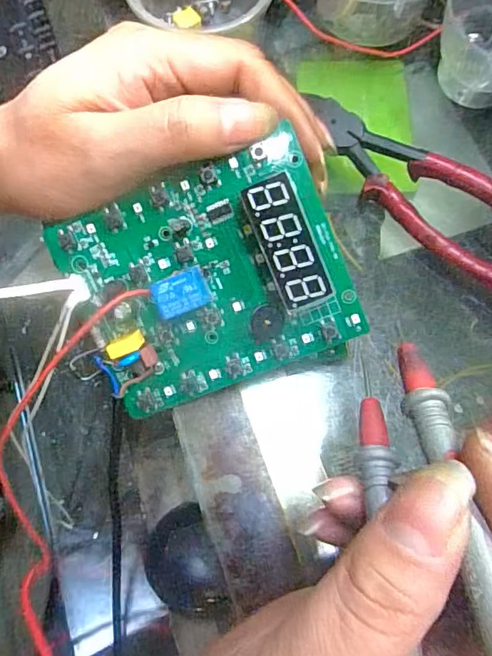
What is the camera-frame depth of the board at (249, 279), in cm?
20.4
